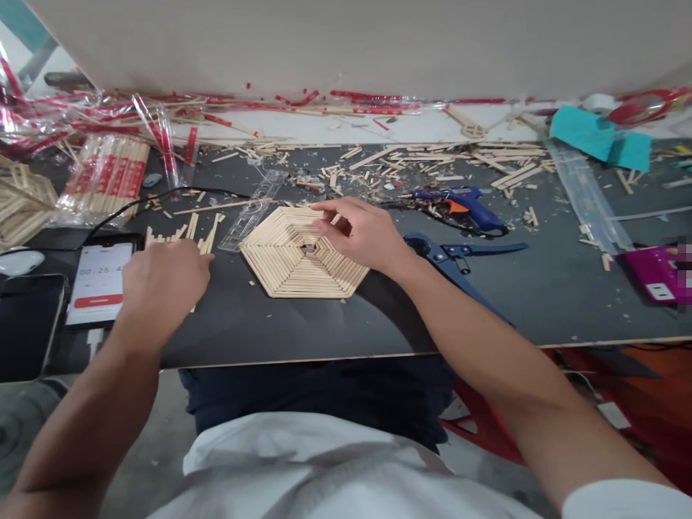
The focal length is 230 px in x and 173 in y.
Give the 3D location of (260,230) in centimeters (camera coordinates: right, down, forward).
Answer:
(-12.2, -5.6, 31.3)

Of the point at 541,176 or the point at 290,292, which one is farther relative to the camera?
the point at 541,176

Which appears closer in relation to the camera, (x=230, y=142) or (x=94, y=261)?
(x=94, y=261)

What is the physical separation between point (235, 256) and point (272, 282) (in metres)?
0.078

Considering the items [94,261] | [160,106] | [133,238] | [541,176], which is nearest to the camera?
[94,261]

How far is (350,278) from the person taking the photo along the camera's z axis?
31.3 centimetres

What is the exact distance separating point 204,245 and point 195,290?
0.123m

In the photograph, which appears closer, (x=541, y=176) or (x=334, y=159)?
(x=334, y=159)

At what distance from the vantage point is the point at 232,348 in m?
0.246

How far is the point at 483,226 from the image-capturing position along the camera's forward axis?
0.383 m

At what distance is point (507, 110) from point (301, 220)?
519 mm

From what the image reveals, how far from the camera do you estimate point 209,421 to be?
317 mm

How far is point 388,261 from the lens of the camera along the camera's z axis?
27.2 centimetres

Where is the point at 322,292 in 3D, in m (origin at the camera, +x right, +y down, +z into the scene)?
(-0.032, 0.057, 0.298)

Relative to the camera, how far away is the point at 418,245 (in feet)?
1.202

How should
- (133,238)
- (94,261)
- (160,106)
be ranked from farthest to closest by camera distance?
1. (160,106)
2. (133,238)
3. (94,261)

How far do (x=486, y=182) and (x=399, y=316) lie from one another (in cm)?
34.4

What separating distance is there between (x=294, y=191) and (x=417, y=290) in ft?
0.867

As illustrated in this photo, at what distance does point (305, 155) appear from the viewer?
15.84 inches

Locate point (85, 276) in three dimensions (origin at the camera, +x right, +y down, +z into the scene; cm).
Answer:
(-32.4, 2.9, 22.1)

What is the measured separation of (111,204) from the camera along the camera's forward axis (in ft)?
0.852

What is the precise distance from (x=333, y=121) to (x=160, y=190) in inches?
14.05

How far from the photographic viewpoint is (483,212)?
385 mm
